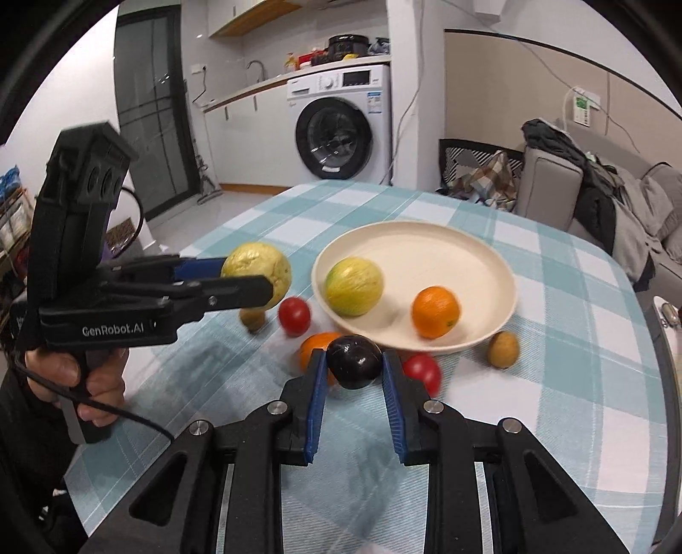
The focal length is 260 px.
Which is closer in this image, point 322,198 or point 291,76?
point 322,198

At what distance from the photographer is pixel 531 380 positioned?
166mm

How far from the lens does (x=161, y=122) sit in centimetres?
136.1

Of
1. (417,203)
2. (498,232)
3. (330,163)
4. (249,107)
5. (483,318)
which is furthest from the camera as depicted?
(249,107)

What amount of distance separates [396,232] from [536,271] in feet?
0.625

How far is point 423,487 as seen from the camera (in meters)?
0.121

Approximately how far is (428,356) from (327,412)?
0.078 meters

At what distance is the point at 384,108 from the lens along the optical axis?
3.179ft

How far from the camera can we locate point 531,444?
55mm

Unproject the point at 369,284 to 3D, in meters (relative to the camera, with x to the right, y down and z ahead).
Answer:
(0.012, -0.008, 0.200)

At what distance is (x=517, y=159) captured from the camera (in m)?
1.156

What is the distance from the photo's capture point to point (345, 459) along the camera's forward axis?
140 mm

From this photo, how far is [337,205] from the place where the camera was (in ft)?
1.439

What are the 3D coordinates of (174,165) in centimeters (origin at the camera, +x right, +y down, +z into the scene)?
(-156.1, -112.8, 166.8)

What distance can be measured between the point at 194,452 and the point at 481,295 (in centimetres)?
25.7

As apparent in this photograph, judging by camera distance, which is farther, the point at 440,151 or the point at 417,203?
the point at 440,151

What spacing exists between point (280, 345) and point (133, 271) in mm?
135

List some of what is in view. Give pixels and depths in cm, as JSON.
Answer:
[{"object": "orange", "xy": [436, 312], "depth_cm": 18.3}, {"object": "dark plum", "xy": [354, 361], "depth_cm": 11.3}]
